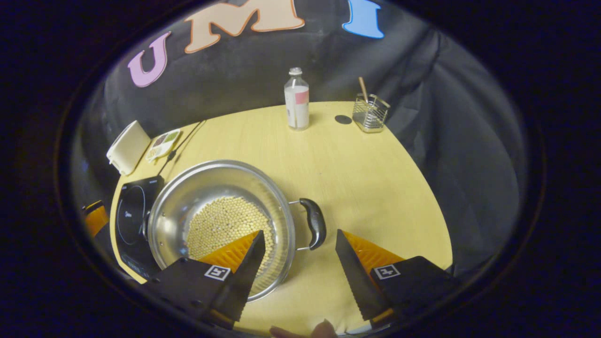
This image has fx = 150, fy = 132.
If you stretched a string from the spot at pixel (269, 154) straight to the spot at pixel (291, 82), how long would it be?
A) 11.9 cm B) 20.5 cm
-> B)
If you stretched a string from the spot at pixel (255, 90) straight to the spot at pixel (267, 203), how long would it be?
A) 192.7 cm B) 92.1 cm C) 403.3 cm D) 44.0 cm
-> D)
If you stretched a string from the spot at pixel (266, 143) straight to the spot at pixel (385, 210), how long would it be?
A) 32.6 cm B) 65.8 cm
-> A)
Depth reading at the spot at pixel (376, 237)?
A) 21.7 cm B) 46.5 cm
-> A)
